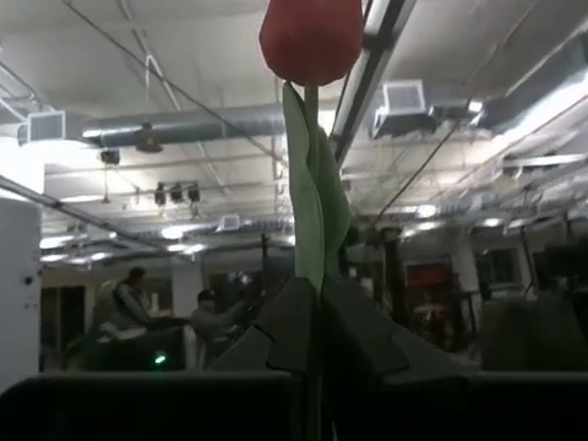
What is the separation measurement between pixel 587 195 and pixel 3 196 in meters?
6.512

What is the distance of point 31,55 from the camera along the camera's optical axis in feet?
9.455

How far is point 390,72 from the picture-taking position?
3.540 metres

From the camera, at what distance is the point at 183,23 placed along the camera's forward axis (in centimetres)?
276.5

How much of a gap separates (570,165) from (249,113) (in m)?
4.246

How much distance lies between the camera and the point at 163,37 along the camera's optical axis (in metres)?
2.871

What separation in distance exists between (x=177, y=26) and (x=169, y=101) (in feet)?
3.021

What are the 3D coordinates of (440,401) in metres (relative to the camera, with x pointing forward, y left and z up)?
(0.043, -0.016, -0.019)

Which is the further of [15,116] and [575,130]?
[575,130]

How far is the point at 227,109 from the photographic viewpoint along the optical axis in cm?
344.3

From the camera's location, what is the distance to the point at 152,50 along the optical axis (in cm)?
299.2

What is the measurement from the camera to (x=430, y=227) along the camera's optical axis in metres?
5.136

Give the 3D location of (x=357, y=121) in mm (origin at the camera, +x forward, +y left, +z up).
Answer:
(2814, -437, 693)

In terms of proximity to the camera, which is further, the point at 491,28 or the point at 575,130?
the point at 575,130

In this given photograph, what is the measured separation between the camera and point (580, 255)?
4.197m

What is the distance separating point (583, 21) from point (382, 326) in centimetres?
409.6

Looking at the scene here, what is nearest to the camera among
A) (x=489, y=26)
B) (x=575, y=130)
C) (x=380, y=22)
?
(x=380, y=22)
